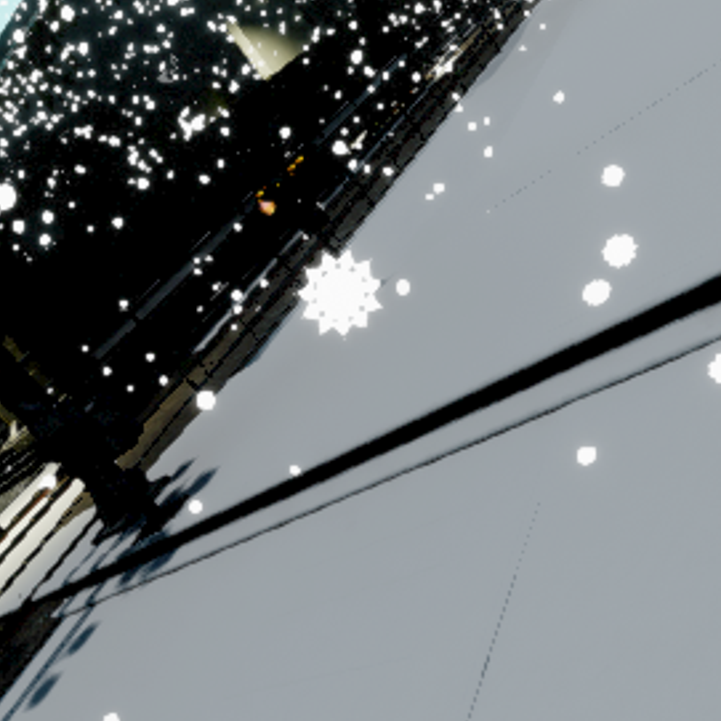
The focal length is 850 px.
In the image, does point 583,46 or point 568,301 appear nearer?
point 568,301

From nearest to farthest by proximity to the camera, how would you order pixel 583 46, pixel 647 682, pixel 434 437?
1. pixel 647 682
2. pixel 434 437
3. pixel 583 46

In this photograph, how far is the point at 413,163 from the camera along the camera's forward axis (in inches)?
917

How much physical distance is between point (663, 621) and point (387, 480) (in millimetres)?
3712

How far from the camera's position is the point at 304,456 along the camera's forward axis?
8.60 metres

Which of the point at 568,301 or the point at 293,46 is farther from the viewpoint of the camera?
the point at 293,46

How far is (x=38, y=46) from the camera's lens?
48.0 metres

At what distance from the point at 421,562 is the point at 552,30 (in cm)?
2564

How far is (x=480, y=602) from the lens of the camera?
500 cm

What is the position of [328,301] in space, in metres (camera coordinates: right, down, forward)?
(-0.06, -0.09, 1.55)

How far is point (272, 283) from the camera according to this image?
72.1 ft

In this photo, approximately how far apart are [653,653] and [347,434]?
4.73 meters

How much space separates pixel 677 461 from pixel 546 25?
91.1ft

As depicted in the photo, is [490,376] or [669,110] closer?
[490,376]

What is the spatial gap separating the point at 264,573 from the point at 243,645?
1.04 meters

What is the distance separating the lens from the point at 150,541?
986 cm

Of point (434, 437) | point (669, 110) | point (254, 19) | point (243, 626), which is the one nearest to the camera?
point (243, 626)

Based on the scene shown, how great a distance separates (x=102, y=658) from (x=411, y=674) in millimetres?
4965

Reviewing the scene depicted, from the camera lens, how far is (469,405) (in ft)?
23.8

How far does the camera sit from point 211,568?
8589 mm

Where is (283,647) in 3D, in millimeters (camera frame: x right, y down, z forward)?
(-579, 2158, 6083)

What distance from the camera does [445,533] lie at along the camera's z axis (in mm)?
5985

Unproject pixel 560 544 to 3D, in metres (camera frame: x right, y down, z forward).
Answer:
(1.16, 1.10, 5.02)
